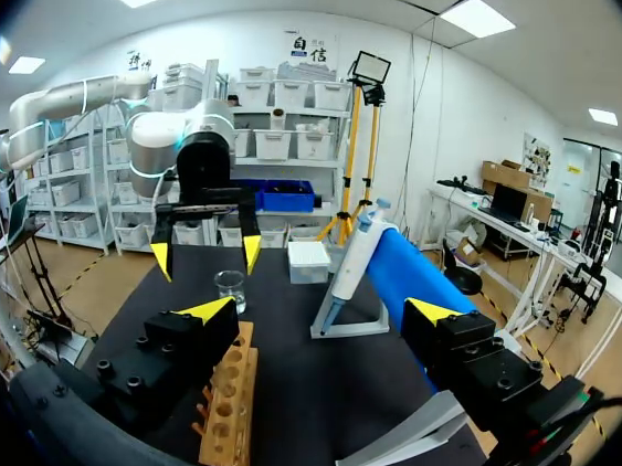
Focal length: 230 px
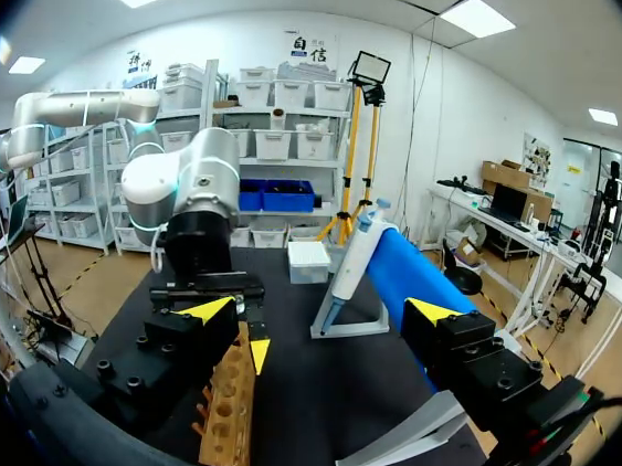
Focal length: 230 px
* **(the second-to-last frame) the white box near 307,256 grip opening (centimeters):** 10.8
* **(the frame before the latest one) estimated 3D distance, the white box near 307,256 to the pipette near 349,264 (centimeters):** 33.5
